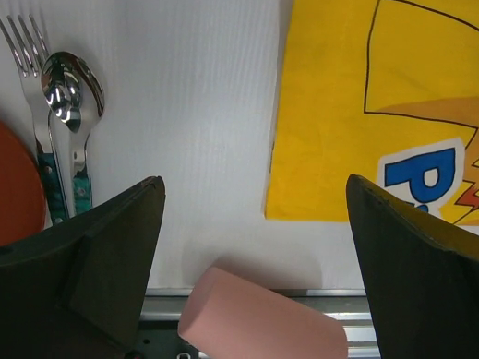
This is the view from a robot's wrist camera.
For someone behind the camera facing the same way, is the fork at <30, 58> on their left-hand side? yes
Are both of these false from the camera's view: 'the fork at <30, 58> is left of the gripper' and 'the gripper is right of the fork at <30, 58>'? no
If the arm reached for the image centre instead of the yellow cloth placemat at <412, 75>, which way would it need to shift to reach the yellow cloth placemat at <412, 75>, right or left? right
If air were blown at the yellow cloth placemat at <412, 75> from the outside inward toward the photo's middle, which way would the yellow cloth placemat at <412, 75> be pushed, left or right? left
